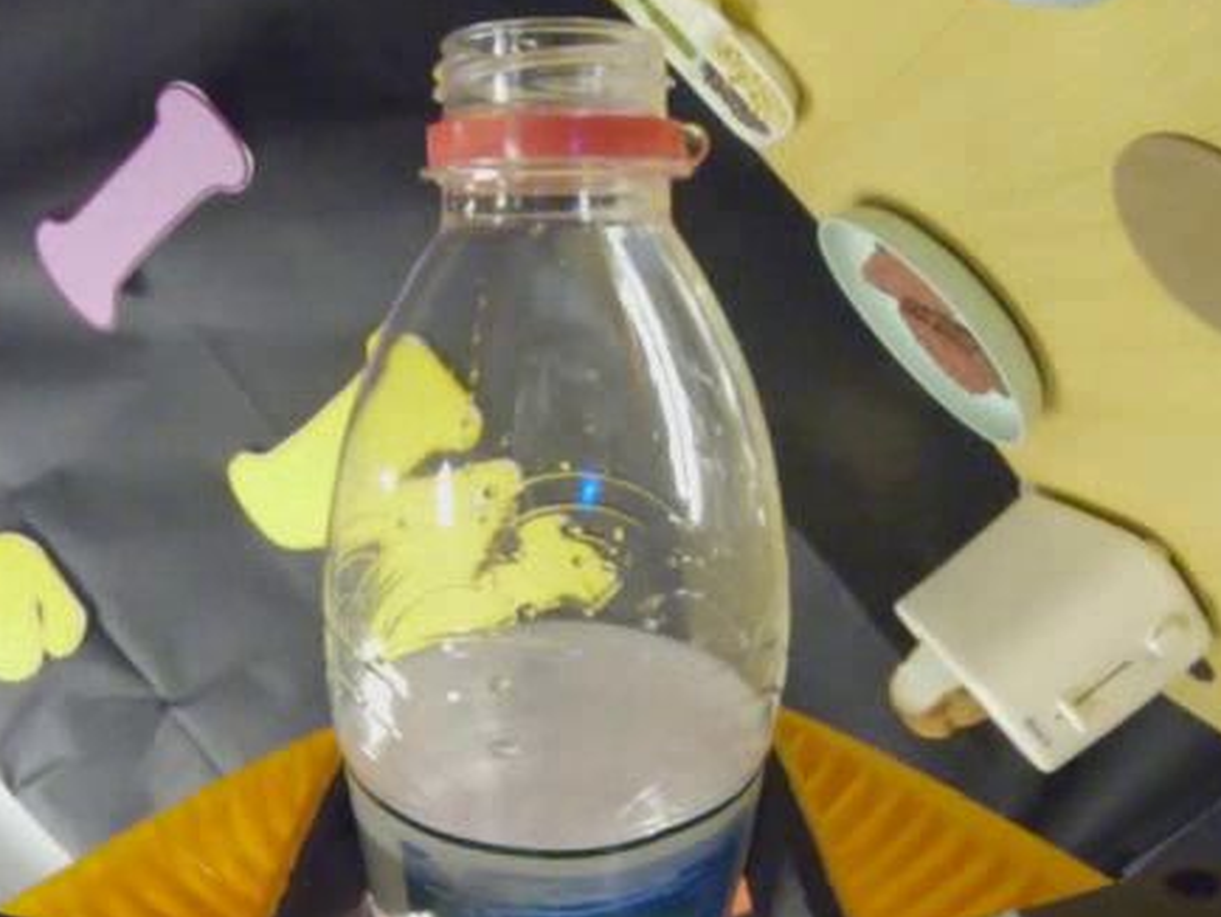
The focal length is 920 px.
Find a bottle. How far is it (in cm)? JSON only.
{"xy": [558, 544], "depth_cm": 9.6}
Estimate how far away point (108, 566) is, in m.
1.00
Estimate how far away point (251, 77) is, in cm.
89.4
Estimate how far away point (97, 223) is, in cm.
94.9
